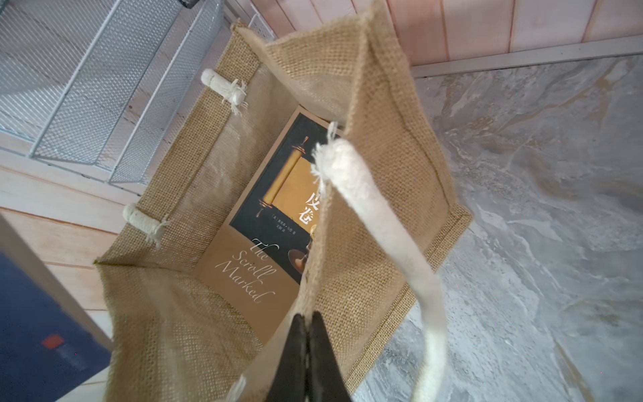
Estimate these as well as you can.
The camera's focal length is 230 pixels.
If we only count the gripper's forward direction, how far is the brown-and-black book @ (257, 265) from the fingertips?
0.119 m
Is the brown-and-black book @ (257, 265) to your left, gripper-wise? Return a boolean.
true
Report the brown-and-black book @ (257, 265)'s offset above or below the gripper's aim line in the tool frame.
0.075 m down
